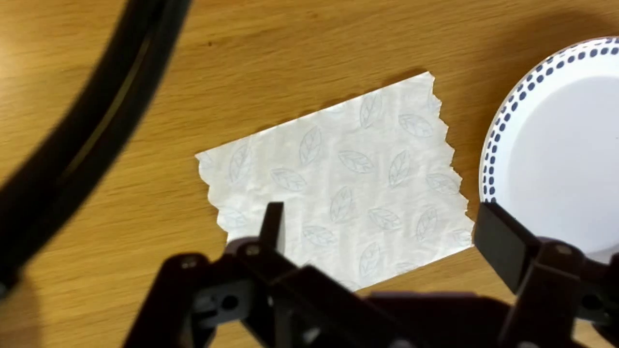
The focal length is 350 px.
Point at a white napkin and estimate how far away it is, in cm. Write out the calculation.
Pixel: (343, 178)
Opposite edges: (227, 239), (452, 159)
Apparent size = √((452 − 227)² + (239 − 159)²) = 239 px
Physical size ≈ 24.4 cm
Depth = focal length × physical size ÷ apparent size = 350 × 24.4 ÷ 239 = 35.7 cm
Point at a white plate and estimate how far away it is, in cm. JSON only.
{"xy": [570, 160], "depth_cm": 37.7}
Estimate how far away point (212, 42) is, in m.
0.326
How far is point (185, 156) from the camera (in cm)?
33.9
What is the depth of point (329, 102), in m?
0.345
